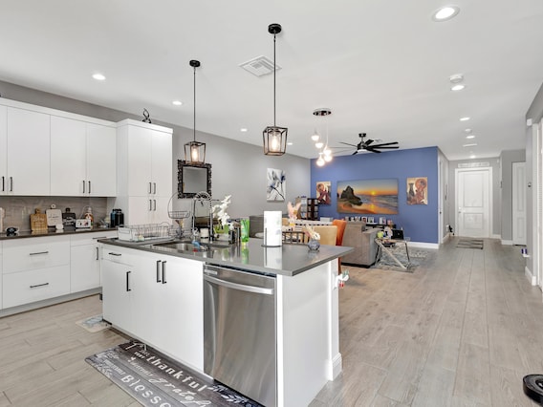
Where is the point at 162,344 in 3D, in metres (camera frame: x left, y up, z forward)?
(0.90, -1.17, 2.43)

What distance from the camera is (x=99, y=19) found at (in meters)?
2.39

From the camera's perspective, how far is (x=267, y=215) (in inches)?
94.5

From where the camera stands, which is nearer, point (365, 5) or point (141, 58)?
point (365, 5)

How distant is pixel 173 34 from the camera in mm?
2637

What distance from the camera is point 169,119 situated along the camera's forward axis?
213 inches

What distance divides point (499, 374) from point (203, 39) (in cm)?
371

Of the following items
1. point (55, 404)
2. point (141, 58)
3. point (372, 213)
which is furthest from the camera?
point (372, 213)

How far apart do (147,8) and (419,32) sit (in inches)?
90.3

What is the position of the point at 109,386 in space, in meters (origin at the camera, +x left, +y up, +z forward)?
(1.18, -1.33, 2.13)

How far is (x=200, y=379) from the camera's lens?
222 centimetres

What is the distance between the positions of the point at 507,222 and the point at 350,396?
31.9 feet

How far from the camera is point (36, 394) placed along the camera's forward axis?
2034 millimetres

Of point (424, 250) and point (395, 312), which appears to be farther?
point (424, 250)

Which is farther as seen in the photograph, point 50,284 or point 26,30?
point 50,284

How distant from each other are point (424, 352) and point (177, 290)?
7.27ft

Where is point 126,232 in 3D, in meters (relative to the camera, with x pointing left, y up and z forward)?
(1.45, -0.29, 2.92)

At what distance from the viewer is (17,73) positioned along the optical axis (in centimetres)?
335

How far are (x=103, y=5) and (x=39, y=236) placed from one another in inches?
112

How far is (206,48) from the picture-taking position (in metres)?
2.89

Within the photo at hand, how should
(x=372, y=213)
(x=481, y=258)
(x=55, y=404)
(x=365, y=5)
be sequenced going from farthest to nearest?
1. (x=372, y=213)
2. (x=481, y=258)
3. (x=365, y=5)
4. (x=55, y=404)

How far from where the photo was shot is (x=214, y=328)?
205 cm

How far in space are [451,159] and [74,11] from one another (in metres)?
11.9
